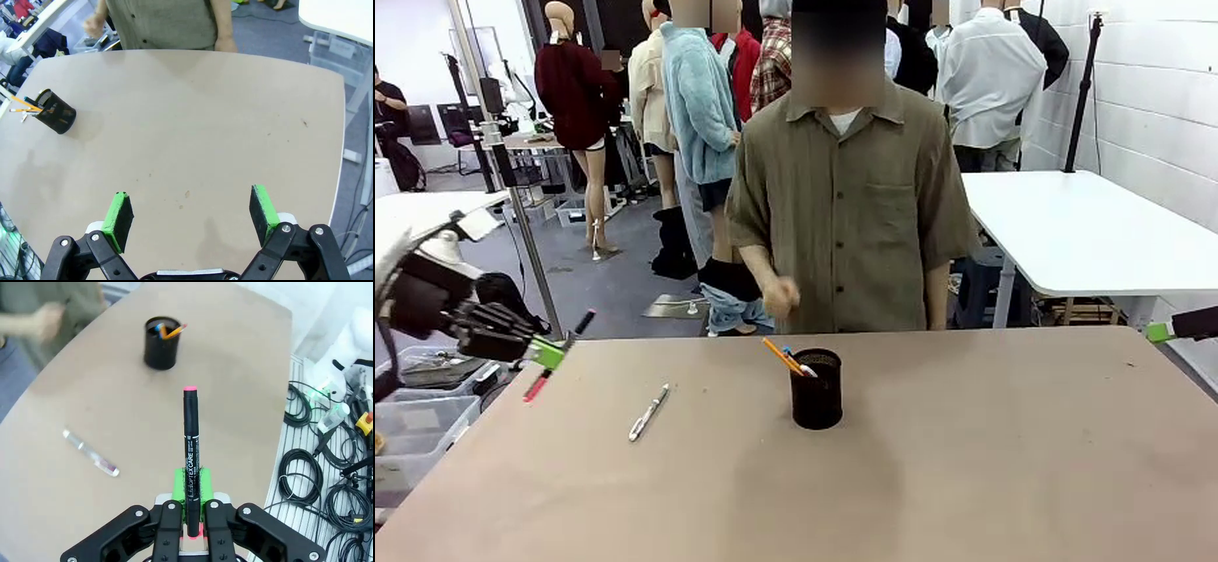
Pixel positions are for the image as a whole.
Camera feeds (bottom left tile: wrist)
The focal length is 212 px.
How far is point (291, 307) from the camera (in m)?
1.472
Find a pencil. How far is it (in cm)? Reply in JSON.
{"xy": [173, 332], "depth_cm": 39.5}
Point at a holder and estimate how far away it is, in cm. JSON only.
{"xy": [161, 343], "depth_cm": 40.3}
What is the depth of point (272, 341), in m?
0.616
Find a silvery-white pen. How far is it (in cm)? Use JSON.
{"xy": [91, 453], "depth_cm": 36.3}
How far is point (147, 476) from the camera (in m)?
0.369
